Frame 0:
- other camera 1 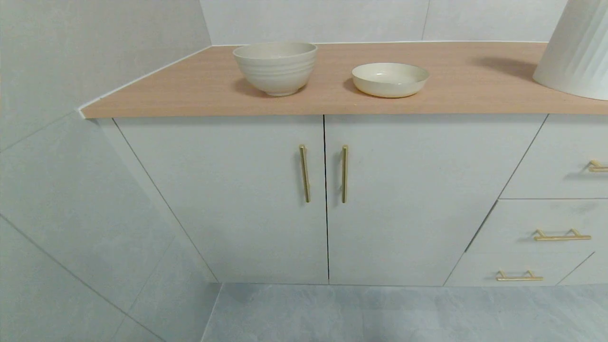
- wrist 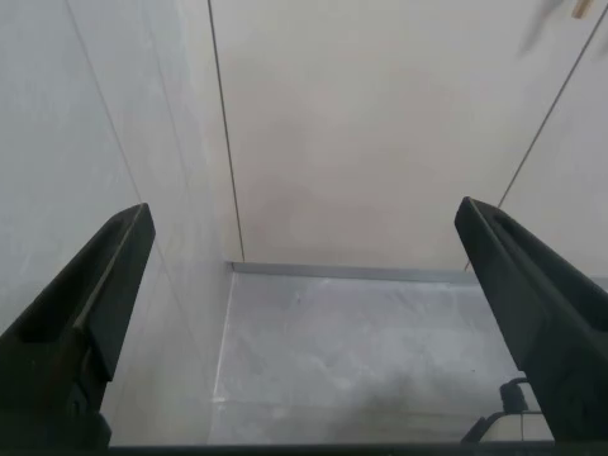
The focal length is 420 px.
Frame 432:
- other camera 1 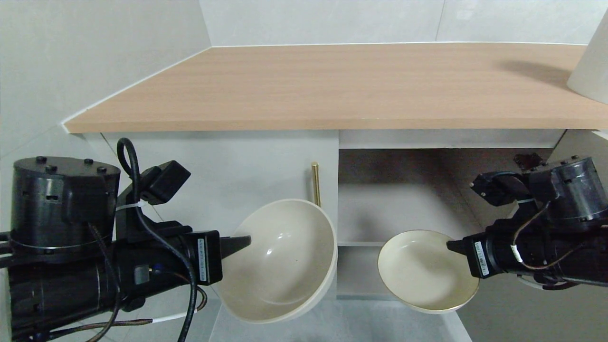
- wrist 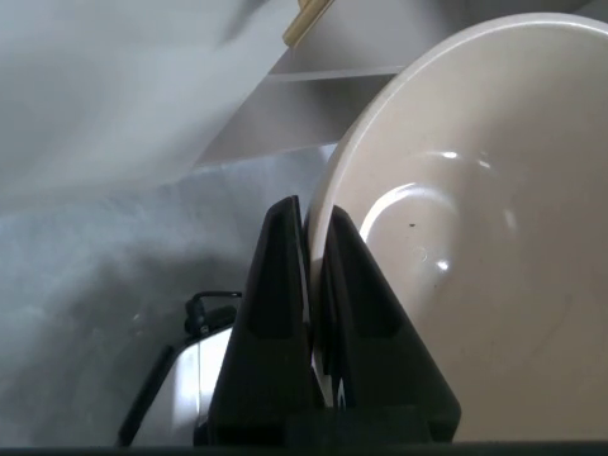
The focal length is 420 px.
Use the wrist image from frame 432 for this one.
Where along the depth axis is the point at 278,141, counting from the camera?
71 centimetres.

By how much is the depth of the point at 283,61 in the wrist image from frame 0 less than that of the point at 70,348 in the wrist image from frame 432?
17 centimetres.

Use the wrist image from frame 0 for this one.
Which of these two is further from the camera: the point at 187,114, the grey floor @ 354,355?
The grey floor @ 354,355.

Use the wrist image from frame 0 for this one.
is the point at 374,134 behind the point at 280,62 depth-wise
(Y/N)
Y.

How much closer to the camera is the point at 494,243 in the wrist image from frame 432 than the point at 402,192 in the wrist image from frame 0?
41 centimetres.

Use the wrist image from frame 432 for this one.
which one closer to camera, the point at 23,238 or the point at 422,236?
The point at 422,236.

